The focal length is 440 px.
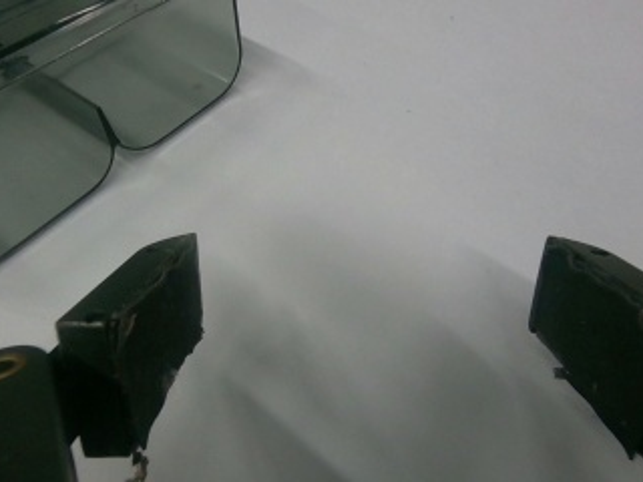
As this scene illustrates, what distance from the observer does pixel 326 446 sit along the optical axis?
102 mm

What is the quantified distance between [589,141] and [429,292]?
94 millimetres

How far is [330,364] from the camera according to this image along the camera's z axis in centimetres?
11.3

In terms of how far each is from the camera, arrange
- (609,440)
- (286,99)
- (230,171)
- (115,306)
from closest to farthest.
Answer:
(115,306) < (609,440) < (230,171) < (286,99)

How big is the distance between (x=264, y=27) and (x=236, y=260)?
0.412ft

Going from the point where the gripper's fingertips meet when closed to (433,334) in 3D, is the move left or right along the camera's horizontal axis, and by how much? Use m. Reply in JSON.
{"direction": "right", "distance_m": 0.021}

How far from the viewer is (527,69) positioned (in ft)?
0.610

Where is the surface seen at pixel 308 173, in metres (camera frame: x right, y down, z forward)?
(-0.004, -0.023, 0.150)

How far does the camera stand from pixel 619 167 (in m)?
0.155

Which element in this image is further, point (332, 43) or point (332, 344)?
point (332, 43)

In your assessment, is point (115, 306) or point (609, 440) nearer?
point (115, 306)

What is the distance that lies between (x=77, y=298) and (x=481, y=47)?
189mm

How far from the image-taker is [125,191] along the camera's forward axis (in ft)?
0.473

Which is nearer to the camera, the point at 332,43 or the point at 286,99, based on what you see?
the point at 286,99

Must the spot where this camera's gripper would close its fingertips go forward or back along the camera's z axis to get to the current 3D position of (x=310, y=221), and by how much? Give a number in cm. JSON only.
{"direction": "forward", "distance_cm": 2.6}

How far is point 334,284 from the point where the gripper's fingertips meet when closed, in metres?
0.016

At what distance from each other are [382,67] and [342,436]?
0.147 metres

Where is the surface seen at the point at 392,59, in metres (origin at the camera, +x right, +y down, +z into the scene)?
(0.031, -0.078, 0.188)

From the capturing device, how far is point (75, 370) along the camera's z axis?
0.063 m

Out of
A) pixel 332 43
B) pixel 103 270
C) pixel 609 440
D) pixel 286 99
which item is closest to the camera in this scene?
pixel 609 440

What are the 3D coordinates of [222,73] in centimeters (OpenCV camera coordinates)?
(-3.7, -6.3, 16.4)

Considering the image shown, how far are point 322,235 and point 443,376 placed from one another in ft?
0.175

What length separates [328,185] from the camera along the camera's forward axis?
0.147 m

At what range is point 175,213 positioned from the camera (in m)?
0.139

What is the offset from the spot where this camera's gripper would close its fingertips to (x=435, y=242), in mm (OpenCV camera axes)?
(26, -8, 23)

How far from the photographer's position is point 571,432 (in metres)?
0.105

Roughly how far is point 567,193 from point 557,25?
4.26 inches
